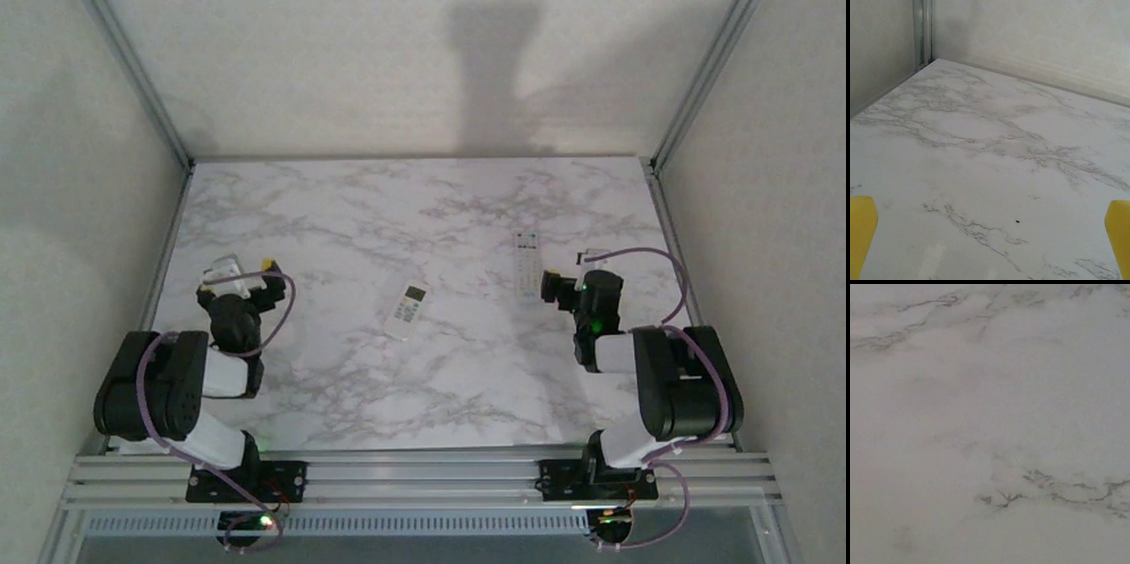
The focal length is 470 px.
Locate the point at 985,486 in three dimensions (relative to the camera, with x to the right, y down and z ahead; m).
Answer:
(-0.002, 0.022, 0.174)

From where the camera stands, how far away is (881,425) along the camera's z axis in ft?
0.59

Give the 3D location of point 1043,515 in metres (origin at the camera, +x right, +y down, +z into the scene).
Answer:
(0.018, 0.031, 0.172)

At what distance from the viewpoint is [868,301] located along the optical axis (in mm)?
220

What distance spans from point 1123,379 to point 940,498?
0.321ft

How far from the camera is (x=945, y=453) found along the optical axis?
0.18m

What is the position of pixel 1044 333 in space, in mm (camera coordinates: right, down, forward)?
(24, -42, 224)

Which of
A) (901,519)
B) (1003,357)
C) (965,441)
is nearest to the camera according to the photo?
(901,519)

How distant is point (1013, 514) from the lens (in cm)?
17.0

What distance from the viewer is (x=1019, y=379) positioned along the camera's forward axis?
0.674 feet

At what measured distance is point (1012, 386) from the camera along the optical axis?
203 mm

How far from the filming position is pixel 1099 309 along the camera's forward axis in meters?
0.24

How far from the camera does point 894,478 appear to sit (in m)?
0.17

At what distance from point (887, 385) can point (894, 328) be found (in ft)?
0.11

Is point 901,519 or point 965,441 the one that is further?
point 965,441

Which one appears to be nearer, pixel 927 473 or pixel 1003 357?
pixel 927 473

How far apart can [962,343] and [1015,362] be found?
0.081ft

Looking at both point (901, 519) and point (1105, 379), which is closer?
point (901, 519)

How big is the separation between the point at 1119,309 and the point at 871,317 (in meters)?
0.12

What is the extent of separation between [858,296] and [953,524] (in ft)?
0.40

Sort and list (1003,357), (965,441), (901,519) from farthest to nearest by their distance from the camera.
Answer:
(1003,357), (965,441), (901,519)

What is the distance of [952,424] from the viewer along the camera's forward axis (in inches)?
7.35

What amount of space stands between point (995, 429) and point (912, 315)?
2.82 inches
